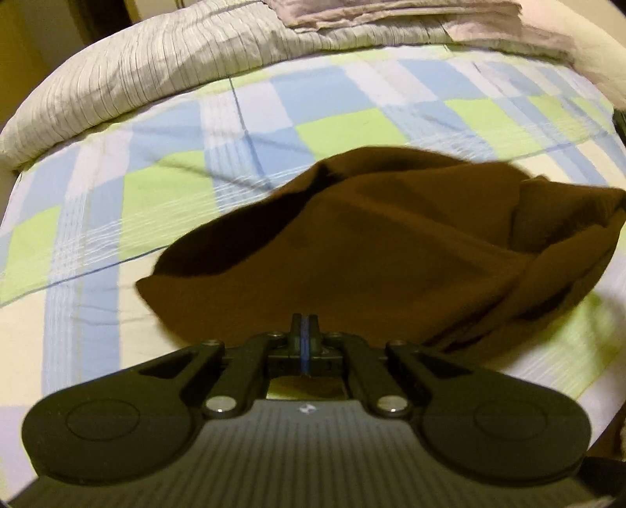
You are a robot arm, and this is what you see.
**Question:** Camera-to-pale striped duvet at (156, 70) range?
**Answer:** Roughly 44.9 centimeters.

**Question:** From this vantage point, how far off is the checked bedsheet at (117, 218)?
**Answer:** I'd estimate 34.5 centimeters.

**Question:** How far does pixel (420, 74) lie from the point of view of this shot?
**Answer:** 49.3 centimeters, roughly.

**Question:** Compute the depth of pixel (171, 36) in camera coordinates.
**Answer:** Roughly 46.9 centimeters.

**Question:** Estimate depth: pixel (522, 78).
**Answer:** The camera is 51.5 centimeters from pixel (522, 78).

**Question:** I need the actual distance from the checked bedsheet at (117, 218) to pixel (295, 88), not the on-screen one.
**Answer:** Roughly 37.1 centimeters.

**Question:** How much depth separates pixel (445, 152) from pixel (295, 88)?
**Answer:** It's 9.3 centimeters deeper.

